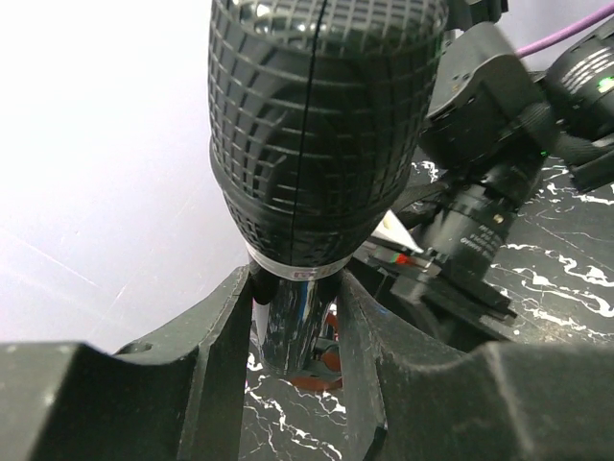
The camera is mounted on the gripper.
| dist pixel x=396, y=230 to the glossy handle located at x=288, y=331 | 12.4 cm. |
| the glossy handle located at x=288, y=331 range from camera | 14.7 cm. |
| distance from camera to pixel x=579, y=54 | 22.5 cm. |
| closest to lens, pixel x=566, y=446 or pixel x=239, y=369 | Pixel x=566, y=446. |
